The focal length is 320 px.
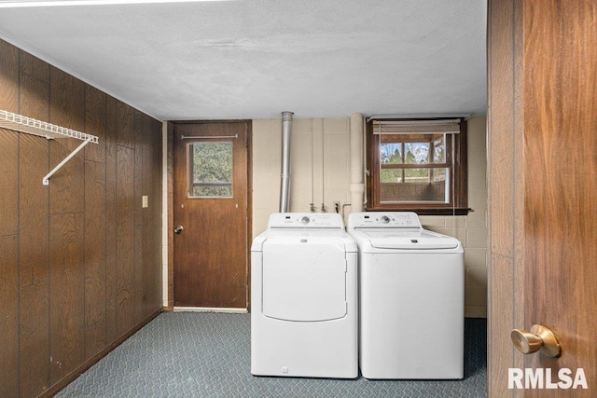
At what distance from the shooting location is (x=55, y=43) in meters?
1.70

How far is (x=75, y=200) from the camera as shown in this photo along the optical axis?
6.93ft

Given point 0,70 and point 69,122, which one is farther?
point 69,122

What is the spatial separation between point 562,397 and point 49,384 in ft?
8.18

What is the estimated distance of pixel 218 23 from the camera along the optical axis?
59.9 inches

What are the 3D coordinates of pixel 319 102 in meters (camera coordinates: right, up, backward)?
(0.18, 0.84, -2.76)

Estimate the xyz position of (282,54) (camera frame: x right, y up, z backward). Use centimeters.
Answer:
(-9, 84, -184)

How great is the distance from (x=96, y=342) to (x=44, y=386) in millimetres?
466

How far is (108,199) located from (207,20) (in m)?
1.66

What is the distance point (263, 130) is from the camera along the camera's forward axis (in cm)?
333

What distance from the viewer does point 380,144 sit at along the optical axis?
3.23 meters

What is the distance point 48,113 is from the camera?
74.3 inches

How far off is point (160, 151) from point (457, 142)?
3.06 meters

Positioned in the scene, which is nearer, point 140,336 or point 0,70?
point 0,70

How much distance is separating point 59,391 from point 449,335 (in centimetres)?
250

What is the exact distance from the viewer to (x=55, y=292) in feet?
6.37

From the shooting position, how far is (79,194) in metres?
2.15

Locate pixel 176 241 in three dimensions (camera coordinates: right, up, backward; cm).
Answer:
(-130, -46, -339)

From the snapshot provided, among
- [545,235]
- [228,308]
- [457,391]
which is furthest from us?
[228,308]

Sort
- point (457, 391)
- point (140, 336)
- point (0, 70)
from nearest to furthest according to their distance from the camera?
1. point (0, 70)
2. point (457, 391)
3. point (140, 336)

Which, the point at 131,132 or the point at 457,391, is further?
the point at 131,132

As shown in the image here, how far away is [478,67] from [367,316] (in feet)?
5.81

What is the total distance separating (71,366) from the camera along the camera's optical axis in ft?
6.81
